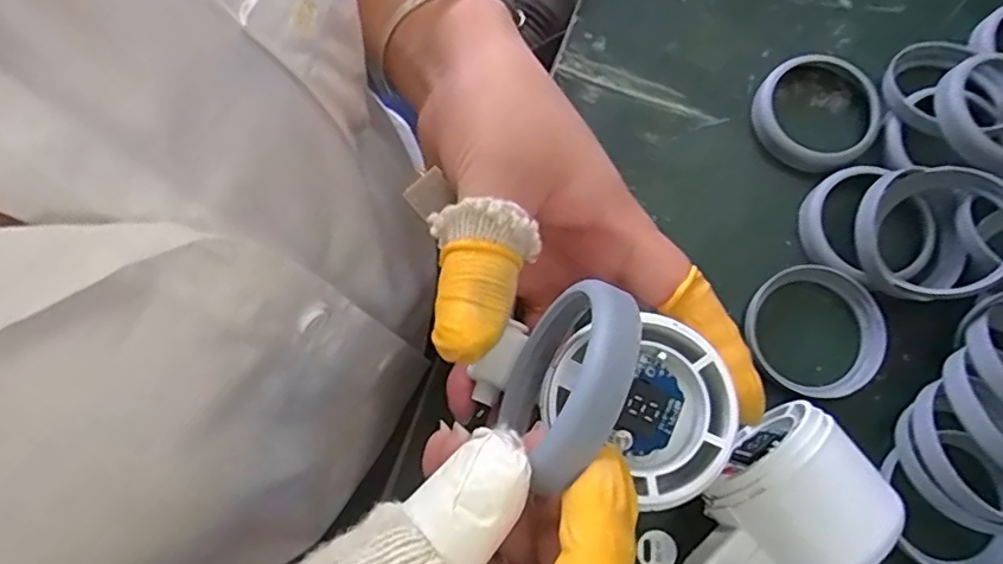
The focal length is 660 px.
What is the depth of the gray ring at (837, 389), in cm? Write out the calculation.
Endpoints: (744, 333), (888, 334)
Actual span ≈ 6.5 cm
Span in pixels = √((888 − 744)² + (334 − 333)²) = 144 px
Distance from the camera = focal length × actual span ÷ span in pixels = 660 × 6.5 ÷ 144 = 29.8 cm
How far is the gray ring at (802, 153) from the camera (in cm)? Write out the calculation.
Endpoints: (749, 113), (881, 113)
Actual span ≈ 6.4 cm
Span in pixels = 881 − 749 = 132 px
Distance from the camera = focal length × actual span ÷ span in pixels = 660 × 6.4 ÷ 132 = 32.0 cm
